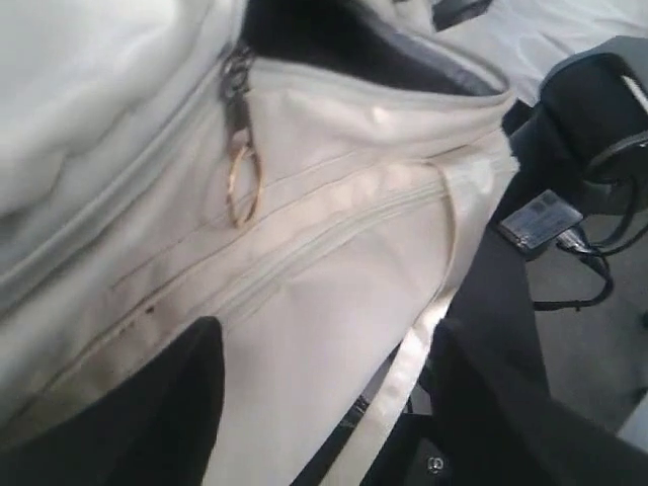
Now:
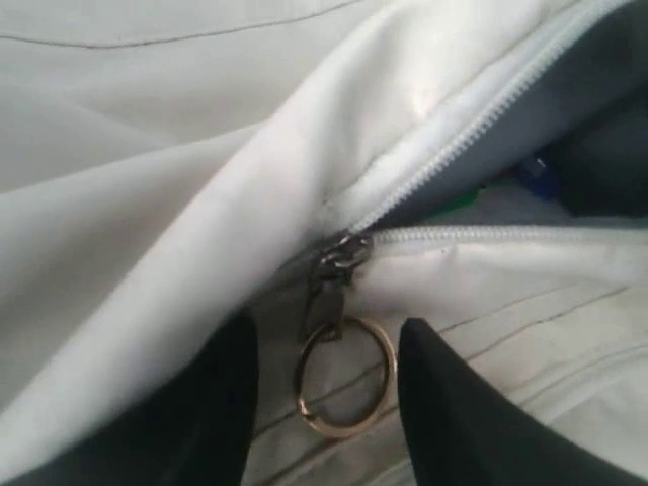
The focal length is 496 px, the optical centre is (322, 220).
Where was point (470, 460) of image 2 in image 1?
on the gripper
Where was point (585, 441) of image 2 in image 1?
[318, 296]
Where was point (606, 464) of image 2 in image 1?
on the gripper
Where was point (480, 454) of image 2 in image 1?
on the gripper
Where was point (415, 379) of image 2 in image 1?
on the gripper
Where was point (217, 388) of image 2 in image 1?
on the gripper
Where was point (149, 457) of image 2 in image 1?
on the gripper
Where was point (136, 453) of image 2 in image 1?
on the gripper
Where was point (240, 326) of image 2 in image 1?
on the gripper
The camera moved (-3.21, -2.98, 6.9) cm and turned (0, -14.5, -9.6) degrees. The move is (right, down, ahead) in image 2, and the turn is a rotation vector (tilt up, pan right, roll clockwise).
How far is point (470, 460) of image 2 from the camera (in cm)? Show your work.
Match in image 1: it moves with the camera, so can't triangulate
Estimated depth ≈ 6.7 cm
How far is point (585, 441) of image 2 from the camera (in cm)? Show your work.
Match in image 1: (318, 296)
Lens distortion: small
Without the rotation = (318, 296) rotated by (0, 14.5, 9.6) degrees = (432, 307)
Shift in x = 432 - 585 = -153 px
Pixels from centre = 432 - 322 = 110 px
Depth = (focal length * move right - pixels from centre * move ahead) / shift = (496 * (-3.21) - 110 * 6.9) / (-153) = (-1592.16 - 759) / (-153) = -2351.16 / (-153) = 15.4 cm
